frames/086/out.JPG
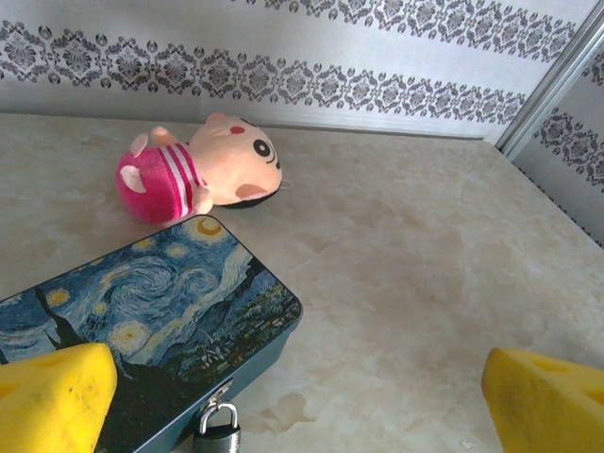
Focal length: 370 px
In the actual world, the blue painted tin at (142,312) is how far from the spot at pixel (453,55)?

63.5 cm

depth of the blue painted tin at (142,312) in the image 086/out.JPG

24.8 cm

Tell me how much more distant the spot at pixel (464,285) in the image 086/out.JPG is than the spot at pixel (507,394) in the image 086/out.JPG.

37.1 cm

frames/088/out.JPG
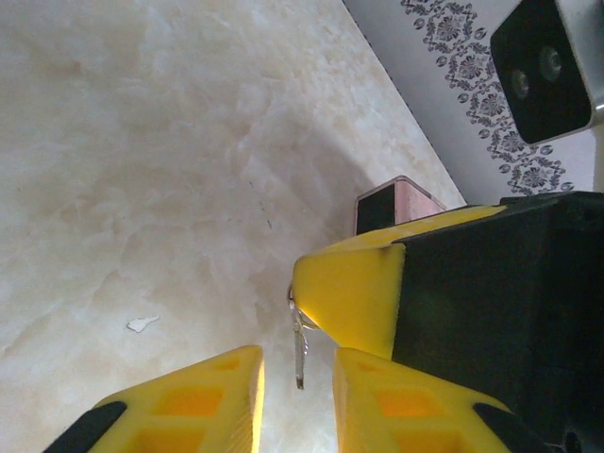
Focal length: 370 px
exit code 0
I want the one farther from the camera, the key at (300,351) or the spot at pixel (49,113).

the key at (300,351)

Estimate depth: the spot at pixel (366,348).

9.4 cm

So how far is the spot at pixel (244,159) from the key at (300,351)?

14.2 cm

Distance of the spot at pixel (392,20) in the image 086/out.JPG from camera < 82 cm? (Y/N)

Y

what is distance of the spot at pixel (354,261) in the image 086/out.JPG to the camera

43.8 cm

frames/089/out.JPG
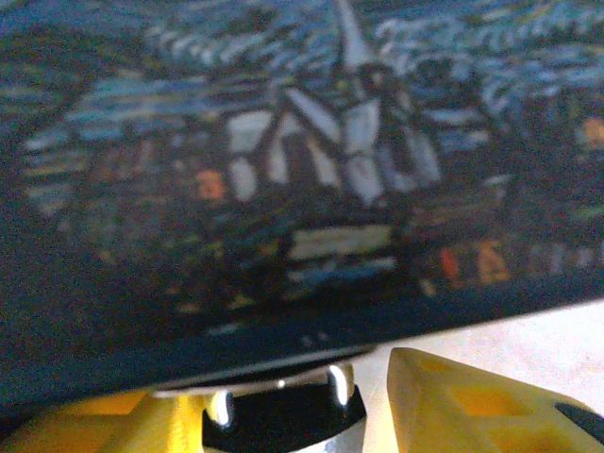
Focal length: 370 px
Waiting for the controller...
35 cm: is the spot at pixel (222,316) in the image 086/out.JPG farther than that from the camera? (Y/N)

N

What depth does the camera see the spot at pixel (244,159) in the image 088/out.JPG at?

27.7 cm

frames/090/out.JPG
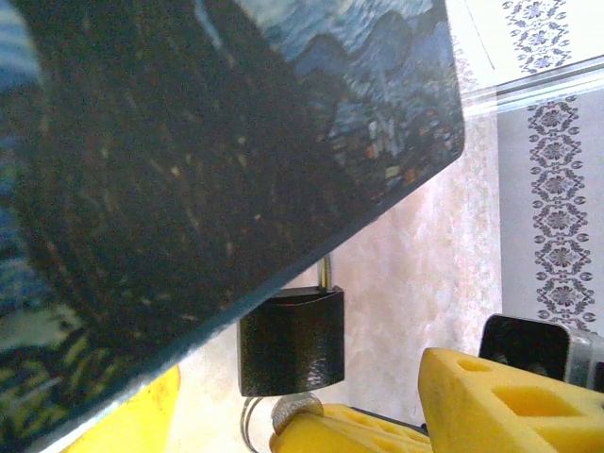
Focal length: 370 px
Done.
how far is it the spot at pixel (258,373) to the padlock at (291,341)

1.3 cm

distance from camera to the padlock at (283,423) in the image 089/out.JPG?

8.4 cm

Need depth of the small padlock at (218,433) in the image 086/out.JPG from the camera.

25.1 cm

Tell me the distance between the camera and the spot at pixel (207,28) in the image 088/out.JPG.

29.9 cm

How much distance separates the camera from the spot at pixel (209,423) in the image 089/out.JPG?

8.2 cm

